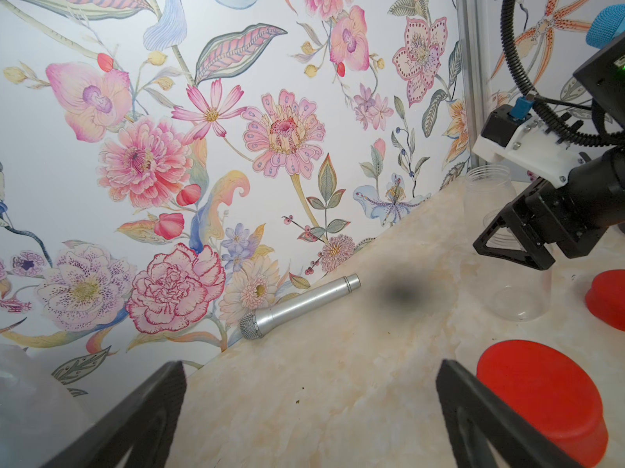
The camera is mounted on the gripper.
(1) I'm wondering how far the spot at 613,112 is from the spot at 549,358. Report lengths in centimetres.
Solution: 16.6 centimetres.
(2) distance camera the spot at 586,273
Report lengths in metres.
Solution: 0.363 metres.
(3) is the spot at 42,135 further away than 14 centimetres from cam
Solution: Yes.
